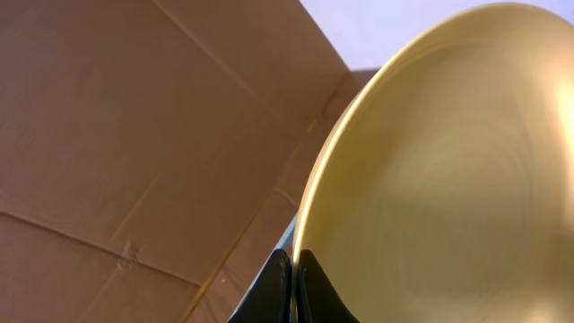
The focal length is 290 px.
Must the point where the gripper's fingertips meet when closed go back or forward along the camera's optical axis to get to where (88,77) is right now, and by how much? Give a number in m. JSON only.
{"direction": "forward", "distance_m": 0.330}

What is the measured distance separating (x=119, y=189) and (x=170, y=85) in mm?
194

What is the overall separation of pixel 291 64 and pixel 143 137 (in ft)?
1.085

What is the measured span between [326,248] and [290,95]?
56.7cm

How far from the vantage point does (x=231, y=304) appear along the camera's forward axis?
1.814ft

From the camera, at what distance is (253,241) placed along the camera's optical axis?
602 mm

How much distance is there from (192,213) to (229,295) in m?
0.177

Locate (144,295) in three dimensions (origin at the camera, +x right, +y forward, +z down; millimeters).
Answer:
(-272, 545, 252)

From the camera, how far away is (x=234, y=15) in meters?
0.529

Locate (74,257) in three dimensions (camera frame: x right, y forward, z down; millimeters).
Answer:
(-344, 463, 153)

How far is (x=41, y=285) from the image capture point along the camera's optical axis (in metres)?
0.447

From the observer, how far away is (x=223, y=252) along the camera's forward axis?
2.043ft

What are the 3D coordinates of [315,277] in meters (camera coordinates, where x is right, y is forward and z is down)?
(0.007, 0.073, 0.029)

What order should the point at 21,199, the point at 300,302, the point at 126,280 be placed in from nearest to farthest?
the point at 300,302
the point at 21,199
the point at 126,280

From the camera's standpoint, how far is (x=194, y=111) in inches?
20.61

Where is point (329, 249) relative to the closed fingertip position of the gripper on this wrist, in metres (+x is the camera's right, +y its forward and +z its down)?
(0.015, 0.002, -0.004)

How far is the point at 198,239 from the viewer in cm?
58.3

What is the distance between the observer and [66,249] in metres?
0.454

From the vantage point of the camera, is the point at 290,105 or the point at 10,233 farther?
the point at 290,105

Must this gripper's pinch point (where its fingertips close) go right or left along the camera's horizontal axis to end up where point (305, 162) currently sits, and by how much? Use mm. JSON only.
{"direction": "right", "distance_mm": 36}

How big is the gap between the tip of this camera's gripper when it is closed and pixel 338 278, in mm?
20

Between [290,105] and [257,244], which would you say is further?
[290,105]

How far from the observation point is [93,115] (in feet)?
1.438

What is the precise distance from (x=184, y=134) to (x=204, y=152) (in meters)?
0.051

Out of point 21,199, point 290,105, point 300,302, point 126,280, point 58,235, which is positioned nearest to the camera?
point 300,302

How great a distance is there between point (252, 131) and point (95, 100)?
275 mm
